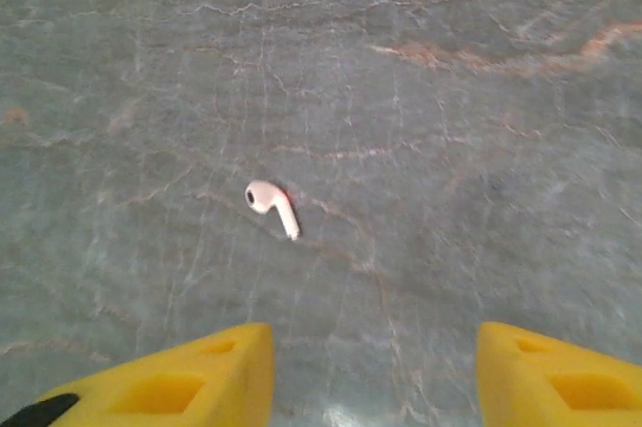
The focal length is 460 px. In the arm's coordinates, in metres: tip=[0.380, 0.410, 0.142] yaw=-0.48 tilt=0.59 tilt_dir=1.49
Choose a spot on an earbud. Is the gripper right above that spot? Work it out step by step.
Earbud: at (269, 196)
Where the gripper would land: (441, 270)
Offset right in the image ≈ -0.081 m
Offset up in the image ≈ 0.034 m
Image right, in the arm's axes = (cos(yaw), sin(yaw)) = (cos(-0.48), sin(-0.48)) = (0.887, -0.462)
Image up, in the arm's axes = (-sin(yaw), cos(yaw)) = (0.462, 0.887)
Move = offset right × image right + offset up × image up = -0.081 × (0.887, -0.462) + 0.034 × (0.462, 0.887) = (-0.056, 0.068) m
Goal = tip + move = (0.380, 0.410) + (-0.056, 0.068) = (0.324, 0.478) m
Length of the move = √((-0.056)² + 0.068²) = 0.088 m
Lined up (within 0.02 m)? 0.088 ≥ 0.02, so no
